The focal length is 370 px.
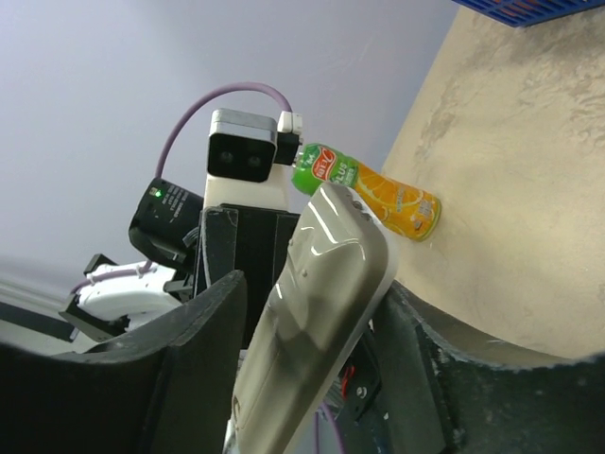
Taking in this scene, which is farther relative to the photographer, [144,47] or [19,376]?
[144,47]

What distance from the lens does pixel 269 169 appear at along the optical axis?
249 millimetres

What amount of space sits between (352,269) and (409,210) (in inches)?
14.20

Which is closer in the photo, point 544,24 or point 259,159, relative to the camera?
point 259,159

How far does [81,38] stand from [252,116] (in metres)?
0.586

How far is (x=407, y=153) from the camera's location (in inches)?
24.64

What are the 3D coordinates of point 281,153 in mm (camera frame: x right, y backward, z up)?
(-19, -249, 53)

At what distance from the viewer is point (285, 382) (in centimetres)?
13.4

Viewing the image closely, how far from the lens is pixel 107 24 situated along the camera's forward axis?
62.1 centimetres

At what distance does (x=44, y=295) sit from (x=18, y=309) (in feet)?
0.570

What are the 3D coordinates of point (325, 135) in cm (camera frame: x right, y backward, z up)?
(3.0, -71.5, 18.6)

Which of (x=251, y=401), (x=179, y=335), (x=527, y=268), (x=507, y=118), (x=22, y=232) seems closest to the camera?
(x=179, y=335)

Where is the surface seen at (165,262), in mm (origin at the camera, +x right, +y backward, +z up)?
(-129, -332, -27)

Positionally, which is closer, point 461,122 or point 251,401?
point 251,401

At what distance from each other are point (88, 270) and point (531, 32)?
626mm

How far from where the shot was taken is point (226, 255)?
227mm

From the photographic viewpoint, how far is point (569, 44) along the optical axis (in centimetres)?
36.1

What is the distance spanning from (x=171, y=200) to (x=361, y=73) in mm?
511

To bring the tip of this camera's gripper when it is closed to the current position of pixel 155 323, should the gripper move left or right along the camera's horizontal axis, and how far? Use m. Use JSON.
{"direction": "left", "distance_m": 0.037}

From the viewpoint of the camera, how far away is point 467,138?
47.0 centimetres

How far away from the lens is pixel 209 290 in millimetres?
117

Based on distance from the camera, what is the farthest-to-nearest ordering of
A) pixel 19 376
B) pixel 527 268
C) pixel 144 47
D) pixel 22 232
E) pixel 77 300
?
pixel 22 232, pixel 144 47, pixel 77 300, pixel 527 268, pixel 19 376

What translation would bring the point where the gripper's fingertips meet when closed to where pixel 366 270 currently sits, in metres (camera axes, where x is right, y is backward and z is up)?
(0.018, 0.041, 0.007)

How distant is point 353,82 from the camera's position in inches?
27.27

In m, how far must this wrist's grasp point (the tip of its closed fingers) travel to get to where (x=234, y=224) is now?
0.098

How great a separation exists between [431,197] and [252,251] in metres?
0.298

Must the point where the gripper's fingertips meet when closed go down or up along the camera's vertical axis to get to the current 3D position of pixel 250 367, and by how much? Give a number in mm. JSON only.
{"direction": "down", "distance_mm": 40}
